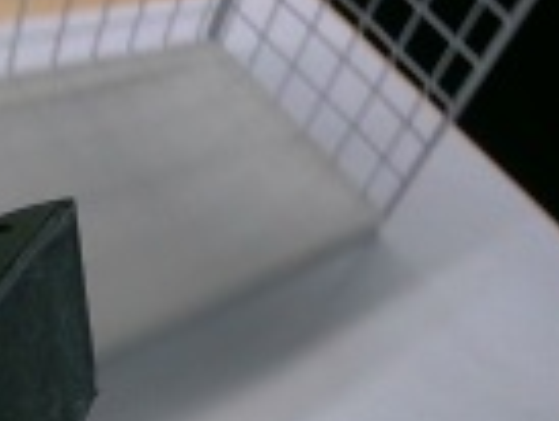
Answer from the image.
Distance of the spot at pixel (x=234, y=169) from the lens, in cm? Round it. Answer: Approximately 47 cm.
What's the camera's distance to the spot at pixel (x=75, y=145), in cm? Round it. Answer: Roughly 43 cm.
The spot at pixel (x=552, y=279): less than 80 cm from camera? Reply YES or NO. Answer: YES.
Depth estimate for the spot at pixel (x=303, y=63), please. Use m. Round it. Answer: The depth is 0.57 m.
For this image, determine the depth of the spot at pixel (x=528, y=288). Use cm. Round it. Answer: Depth: 52 cm.
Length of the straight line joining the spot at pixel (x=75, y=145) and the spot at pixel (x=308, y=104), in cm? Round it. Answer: It comes to 16 cm.
